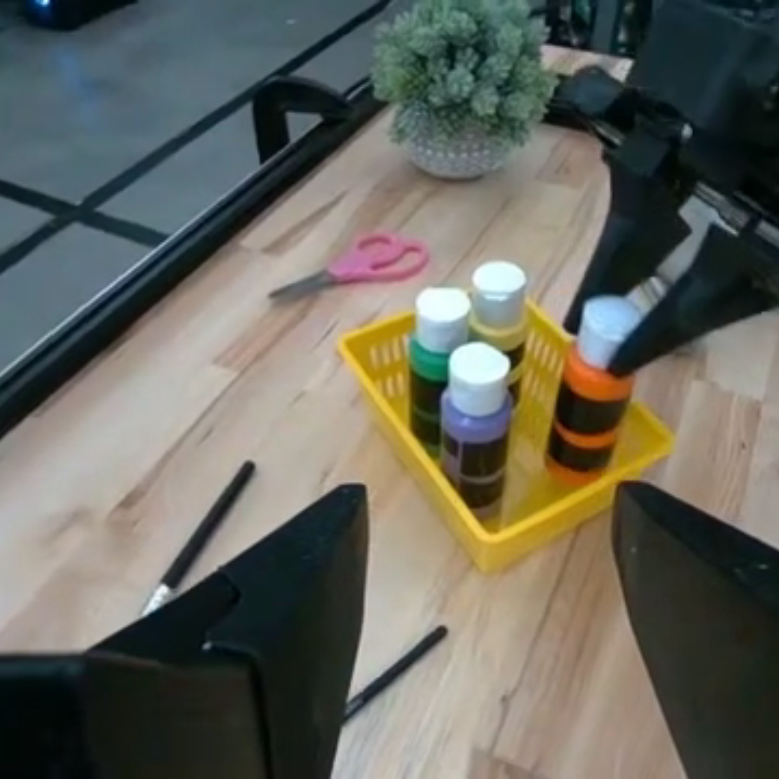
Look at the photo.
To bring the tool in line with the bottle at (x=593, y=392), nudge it right.
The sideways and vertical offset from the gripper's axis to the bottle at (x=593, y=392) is 2 inches right and 2 inches down.
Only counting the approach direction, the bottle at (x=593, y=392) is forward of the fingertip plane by 8 inches.
